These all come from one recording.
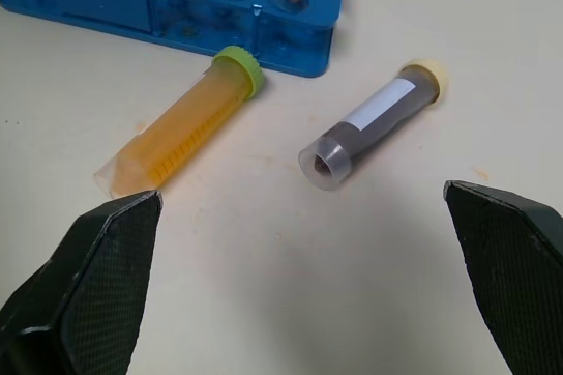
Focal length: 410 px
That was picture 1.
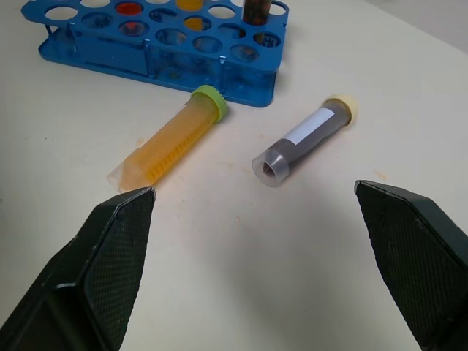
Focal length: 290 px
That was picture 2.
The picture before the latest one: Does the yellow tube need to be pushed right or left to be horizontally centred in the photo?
Right.

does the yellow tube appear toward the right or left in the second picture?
Left.

